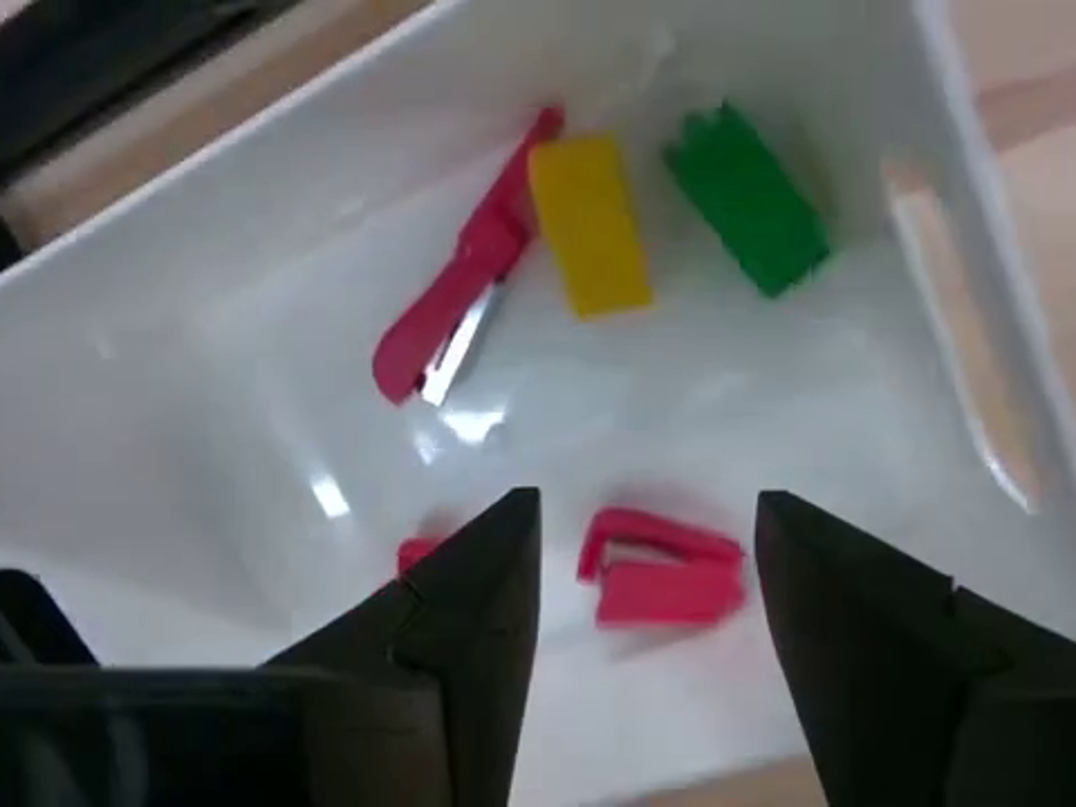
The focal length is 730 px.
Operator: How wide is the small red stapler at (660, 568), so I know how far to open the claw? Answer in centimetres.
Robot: 2.9 centimetres
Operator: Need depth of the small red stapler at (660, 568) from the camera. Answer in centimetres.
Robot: 18.0 centimetres
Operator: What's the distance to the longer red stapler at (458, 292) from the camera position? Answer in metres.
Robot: 0.167 metres
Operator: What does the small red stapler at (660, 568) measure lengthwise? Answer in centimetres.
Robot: 4.1 centimetres
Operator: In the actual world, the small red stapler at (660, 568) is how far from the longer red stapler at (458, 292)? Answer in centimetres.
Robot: 8.3 centimetres
